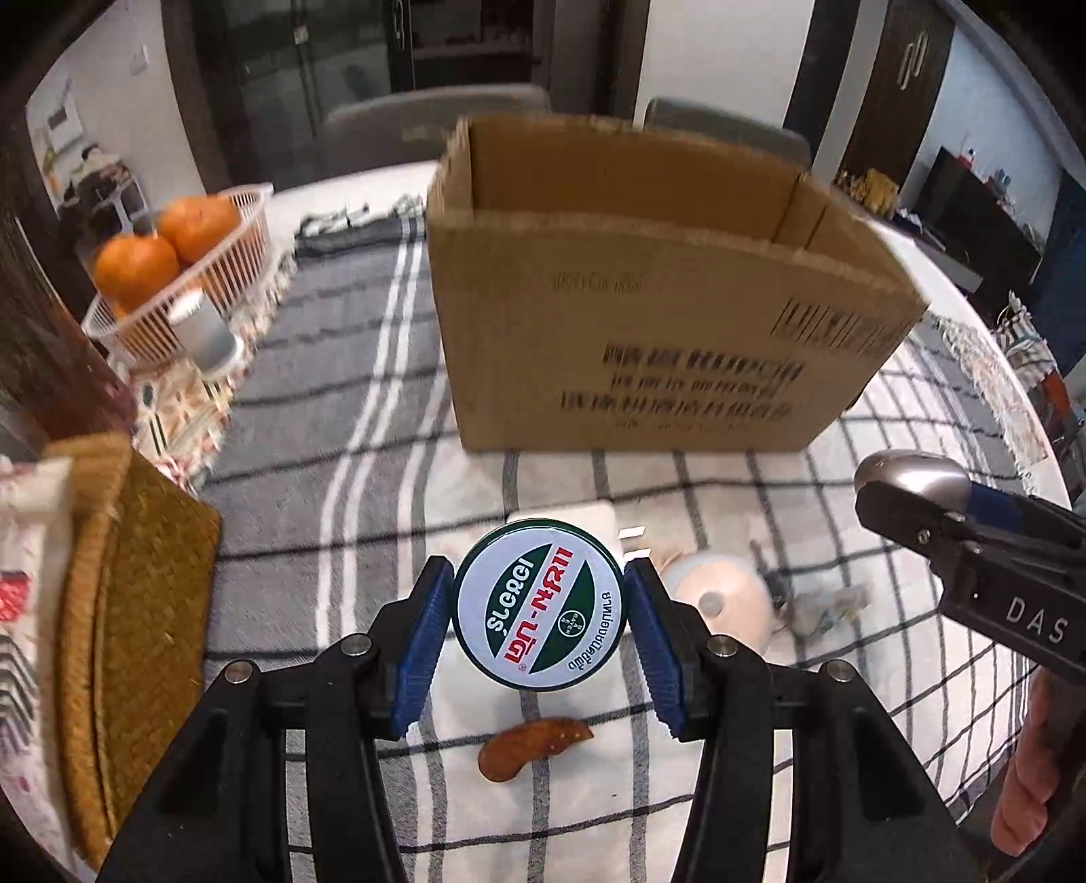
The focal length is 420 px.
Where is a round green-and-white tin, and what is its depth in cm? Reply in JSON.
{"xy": [540, 605], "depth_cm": 10.4}
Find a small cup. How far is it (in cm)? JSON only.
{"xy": [201, 333], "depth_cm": 23.7}
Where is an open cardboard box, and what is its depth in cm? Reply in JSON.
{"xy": [645, 306], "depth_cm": 14.3}
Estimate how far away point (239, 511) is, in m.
0.217
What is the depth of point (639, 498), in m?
0.235
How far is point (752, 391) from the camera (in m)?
0.187
